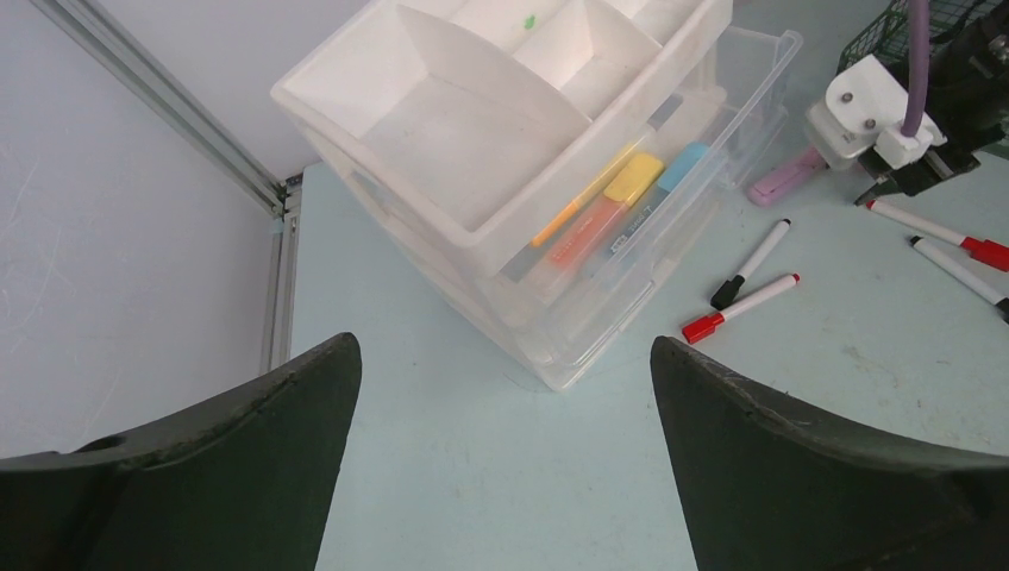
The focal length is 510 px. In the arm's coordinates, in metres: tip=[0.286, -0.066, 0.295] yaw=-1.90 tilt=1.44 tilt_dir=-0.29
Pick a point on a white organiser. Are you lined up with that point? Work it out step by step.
White organiser: pixel (468, 104)
Where the gripper would land if lowered straight down: (616, 504)
Gap right in the image ≈ -0.045 m
Gap up in the image ≈ 0.214 m
Image right, in the arm's axes = (cos(yaw), sin(yaw)) = (cos(-1.90), sin(-1.90)) = (-0.323, -0.946)
Image up, in the arm's axes = (-sin(yaw), cos(yaw)) = (0.946, -0.323)
Move = gap right × image right + gap up × image up = -0.045 × (-0.323, -0.946) + 0.214 × (0.946, -0.323) = (0.217, -0.027) m
Target = tip + move = (0.286, -0.066) + (0.217, -0.027) = (0.503, -0.093) m
Length of the move = √(0.217² + (-0.027)²) = 0.219 m
Lined up (within 0.02 m)? 0.219 ≥ 0.02, so no
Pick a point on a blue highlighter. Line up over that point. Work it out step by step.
Blue highlighter: pixel (691, 155)
Where the gripper would land if lowered straight down: (616, 504)
Gap right in the image ≈ 0.089 m
Gap up in the image ≈ 0.185 m
Image right, in the arm's axes = (cos(yaw), sin(yaw)) = (cos(-1.90), sin(-1.90)) = (-0.323, -0.946)
Image up, in the arm's axes = (-sin(yaw), cos(yaw)) = (0.946, -0.323)
Move = gap right × image right + gap up × image up = 0.089 × (-0.323, -0.946) + 0.185 × (0.946, -0.323) = (0.146, -0.144) m
Target = tip + move = (0.286, -0.066) + (0.146, -0.144) = (0.432, -0.210) m
Length of the move = √(0.146² + (-0.144)²) = 0.205 m
Lined up before moving (within 0.02 m)? 0.205 ≥ 0.02, so no
